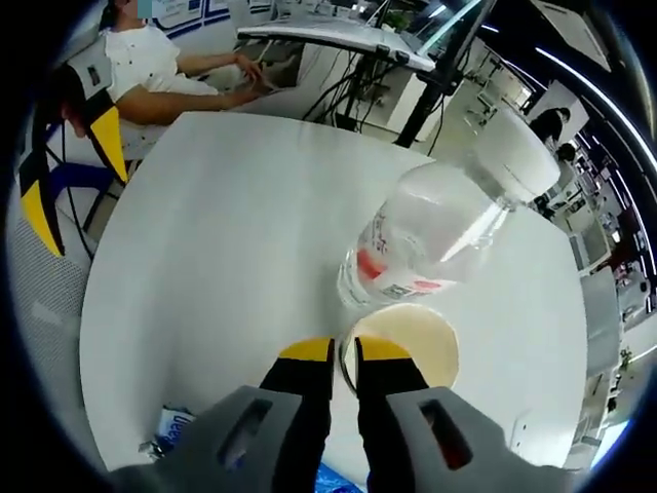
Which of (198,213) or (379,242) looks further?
(198,213)

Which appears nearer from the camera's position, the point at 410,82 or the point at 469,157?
the point at 469,157

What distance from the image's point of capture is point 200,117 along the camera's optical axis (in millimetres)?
248

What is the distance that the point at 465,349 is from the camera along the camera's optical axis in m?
0.19

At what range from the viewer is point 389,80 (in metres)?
1.46

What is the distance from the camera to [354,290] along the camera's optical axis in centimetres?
15.4

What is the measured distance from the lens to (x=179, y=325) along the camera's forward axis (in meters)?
0.14

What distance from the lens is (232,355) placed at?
0.455ft

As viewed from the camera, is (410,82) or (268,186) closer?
(268,186)

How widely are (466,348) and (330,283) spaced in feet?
0.57

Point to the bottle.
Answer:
[431,231]

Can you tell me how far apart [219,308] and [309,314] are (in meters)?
0.08

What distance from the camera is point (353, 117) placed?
147.3 cm

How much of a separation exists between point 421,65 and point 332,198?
21.6 centimetres

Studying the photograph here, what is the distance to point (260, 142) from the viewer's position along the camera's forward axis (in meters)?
0.25

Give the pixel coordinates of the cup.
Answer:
(411, 344)

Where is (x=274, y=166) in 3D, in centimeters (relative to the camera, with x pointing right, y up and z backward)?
(-7.4, 8.6, -23.4)

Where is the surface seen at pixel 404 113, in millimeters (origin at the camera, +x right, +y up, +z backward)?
(512, 983, -1414)

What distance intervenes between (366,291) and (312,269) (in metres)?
0.07
